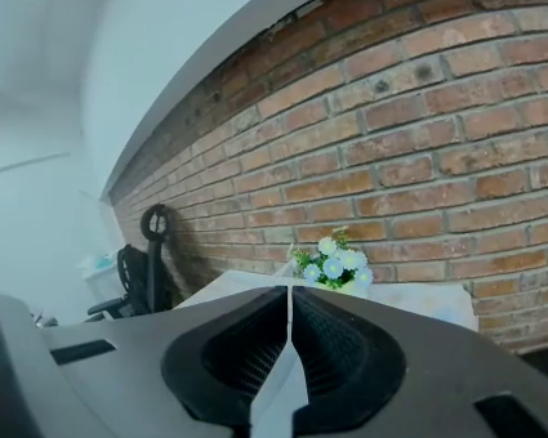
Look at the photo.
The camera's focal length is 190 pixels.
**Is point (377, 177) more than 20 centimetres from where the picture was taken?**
yes

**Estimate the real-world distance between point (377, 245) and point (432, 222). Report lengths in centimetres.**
13.5 centimetres

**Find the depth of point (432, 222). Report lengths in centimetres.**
32.4 centimetres

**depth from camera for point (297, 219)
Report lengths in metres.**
0.524 metres

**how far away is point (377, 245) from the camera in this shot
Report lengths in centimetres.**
41.6 centimetres

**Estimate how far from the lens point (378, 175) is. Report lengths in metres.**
0.360 metres

